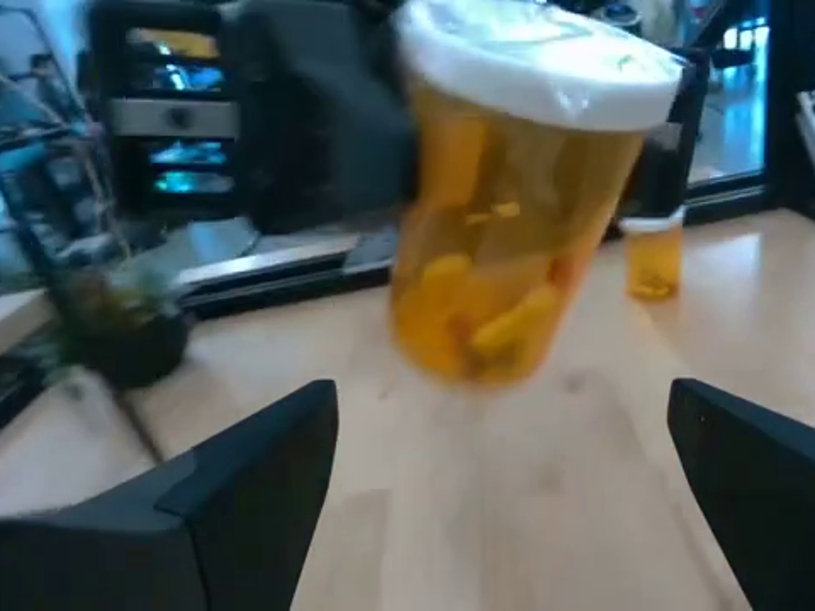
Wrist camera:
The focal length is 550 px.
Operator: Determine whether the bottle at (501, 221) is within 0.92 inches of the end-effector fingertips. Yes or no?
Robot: No.
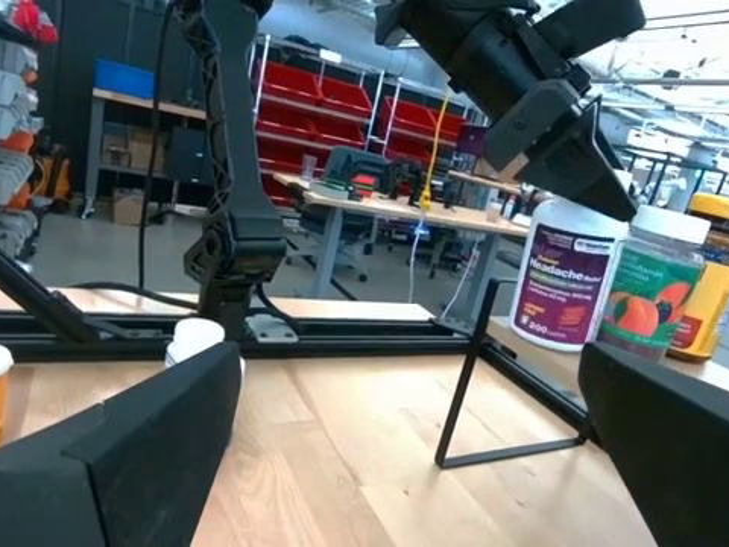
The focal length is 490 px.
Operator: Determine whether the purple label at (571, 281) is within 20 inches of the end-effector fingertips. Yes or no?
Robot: Yes.
